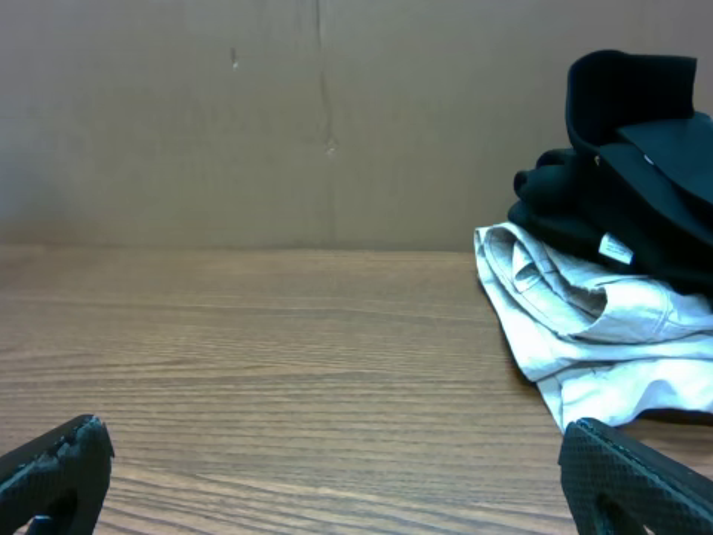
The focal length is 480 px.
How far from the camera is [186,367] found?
421 millimetres

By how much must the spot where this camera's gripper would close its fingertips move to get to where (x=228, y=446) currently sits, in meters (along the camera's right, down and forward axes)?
(-0.087, 0.093, 0.243)

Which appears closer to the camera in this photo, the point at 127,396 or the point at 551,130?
the point at 127,396

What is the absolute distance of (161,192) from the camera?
0.633 m

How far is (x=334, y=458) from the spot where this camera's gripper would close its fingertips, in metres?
0.251

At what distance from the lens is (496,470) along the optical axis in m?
0.316

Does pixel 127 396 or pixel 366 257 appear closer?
pixel 127 396

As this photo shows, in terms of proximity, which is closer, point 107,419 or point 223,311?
point 107,419

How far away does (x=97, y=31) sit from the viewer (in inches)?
21.19

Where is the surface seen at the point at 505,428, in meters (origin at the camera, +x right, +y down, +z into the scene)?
(0.106, 0.115, 0.349)

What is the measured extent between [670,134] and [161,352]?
0.456m

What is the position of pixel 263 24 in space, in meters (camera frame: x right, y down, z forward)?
(-0.103, -0.268, 0.524)

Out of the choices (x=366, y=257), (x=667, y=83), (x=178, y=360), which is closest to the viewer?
(x=667, y=83)

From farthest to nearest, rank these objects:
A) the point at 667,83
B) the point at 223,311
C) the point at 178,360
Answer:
the point at 223,311 → the point at 178,360 → the point at 667,83

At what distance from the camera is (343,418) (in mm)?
362

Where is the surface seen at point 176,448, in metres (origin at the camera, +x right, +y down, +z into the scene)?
(-0.129, 0.129, 0.337)

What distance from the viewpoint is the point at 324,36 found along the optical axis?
527 mm

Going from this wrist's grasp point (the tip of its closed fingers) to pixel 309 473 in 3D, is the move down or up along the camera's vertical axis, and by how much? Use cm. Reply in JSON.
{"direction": "down", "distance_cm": 10.1}

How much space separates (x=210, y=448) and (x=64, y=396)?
0.493 ft

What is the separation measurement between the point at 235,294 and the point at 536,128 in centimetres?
39.2

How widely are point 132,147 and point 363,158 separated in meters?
0.297

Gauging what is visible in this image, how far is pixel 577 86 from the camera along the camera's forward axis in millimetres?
372

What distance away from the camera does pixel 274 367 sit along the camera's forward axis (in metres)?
0.419

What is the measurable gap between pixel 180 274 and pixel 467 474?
42.2 centimetres

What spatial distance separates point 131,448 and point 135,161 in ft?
1.331

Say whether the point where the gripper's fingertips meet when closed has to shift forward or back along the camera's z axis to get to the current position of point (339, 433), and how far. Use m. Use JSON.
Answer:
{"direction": "forward", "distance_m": 0.253}

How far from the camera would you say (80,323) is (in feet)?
1.621
